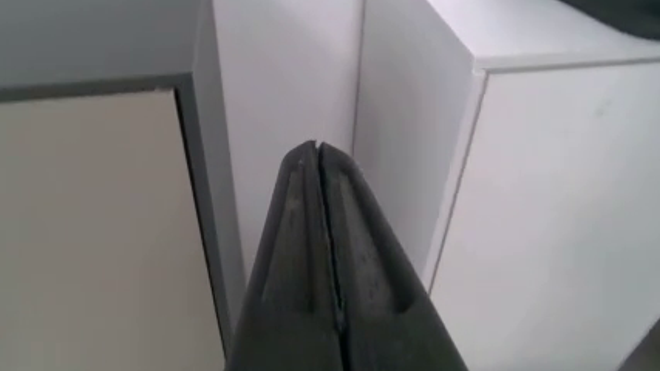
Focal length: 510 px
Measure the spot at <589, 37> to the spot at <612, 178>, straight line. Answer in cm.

11.9 cm

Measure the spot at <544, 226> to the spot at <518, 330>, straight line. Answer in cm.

15.3 cm

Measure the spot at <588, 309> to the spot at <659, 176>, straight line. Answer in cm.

17.1 cm

